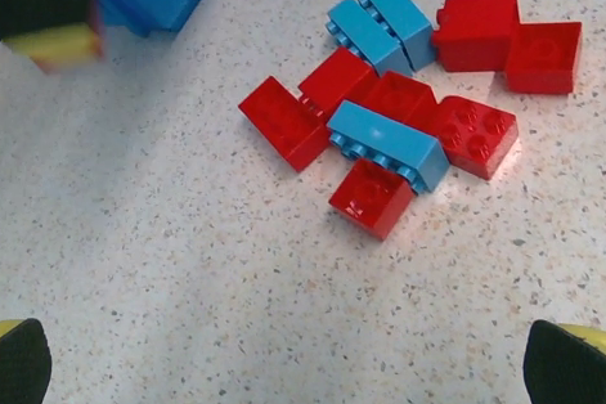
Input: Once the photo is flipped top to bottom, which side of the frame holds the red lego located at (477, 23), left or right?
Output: right
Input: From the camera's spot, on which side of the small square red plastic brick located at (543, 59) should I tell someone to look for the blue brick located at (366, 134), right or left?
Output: left
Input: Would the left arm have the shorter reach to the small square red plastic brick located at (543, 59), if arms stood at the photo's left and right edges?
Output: no
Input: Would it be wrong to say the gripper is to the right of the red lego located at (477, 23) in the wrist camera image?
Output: yes
